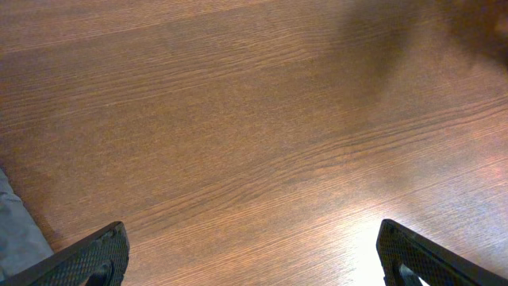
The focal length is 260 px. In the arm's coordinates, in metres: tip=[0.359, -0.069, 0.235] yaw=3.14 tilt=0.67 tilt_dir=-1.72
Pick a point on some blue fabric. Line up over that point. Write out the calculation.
Blue fabric: pixel (25, 249)
Going straight down, the gripper lands at: (231, 206)
Offset right in the image ≈ -0.226 m
Offset up in the image ≈ -0.047 m
Image right, in the arm's axes = (cos(yaw), sin(yaw)) = (cos(3.14), sin(3.14)) = (-1.000, 0.002)
Image up, in the arm's axes = (-sin(yaw), cos(yaw)) = (-0.002, -1.000)
Move = offset right * image right + offset up * image up = -0.226 * (-1.000, 0.002) + (-0.047) * (-0.002, -1.000) = (0.226, 0.047) m
Goal = tip + move = (0.359, -0.069) + (0.226, 0.047) = (0.585, -0.022) m
Length of the move = sqrt(0.226^2 + 0.047^2) = 0.231 m
Lined up already (within 0.02 m)? 0.231 >= 0.02, so no
